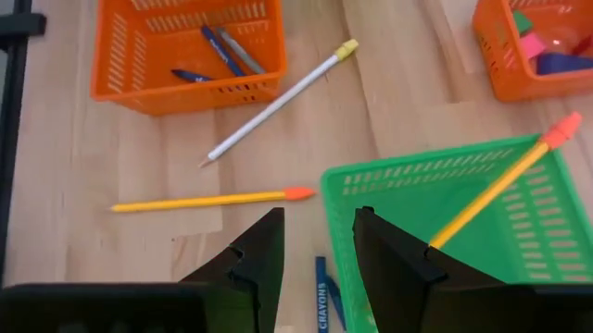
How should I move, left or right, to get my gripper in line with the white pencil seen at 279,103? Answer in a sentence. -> The white pencil seen at 279,103 is positioned to the gripper's left.
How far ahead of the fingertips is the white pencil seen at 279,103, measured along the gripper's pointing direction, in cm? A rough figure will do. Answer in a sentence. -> Counting only the direction the gripper points, the white pencil seen at 279,103 is ahead of the jaw tips by 18 cm.
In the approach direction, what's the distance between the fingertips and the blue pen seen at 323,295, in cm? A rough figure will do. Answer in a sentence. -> Looking down the gripper's axis, the fingertips are behind the blue pen seen at 323,295 by 8 cm.
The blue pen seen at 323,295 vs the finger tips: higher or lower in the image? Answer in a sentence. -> The blue pen seen at 323,295 is lower in the image.
